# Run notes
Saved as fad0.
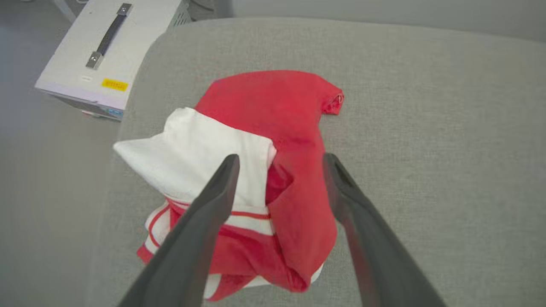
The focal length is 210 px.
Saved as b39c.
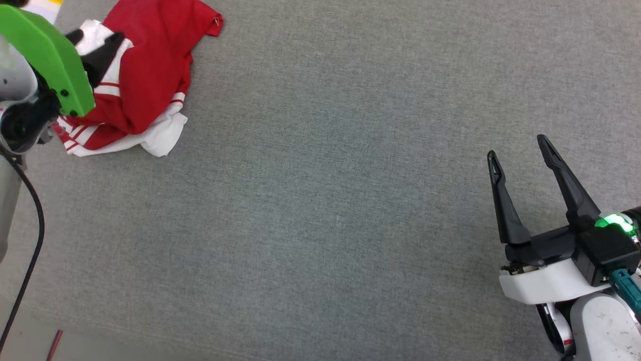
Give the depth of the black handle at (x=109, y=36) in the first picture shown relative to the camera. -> 19.3in
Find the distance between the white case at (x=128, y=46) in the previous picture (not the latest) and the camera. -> 19.2in
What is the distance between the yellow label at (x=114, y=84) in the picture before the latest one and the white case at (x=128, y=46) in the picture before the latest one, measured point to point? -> 4.0in
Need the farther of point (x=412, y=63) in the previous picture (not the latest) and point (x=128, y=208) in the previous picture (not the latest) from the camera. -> point (x=412, y=63) in the previous picture (not the latest)
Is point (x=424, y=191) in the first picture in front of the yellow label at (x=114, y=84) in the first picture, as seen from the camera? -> yes
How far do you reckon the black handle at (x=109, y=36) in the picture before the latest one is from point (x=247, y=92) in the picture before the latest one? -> 20.9in
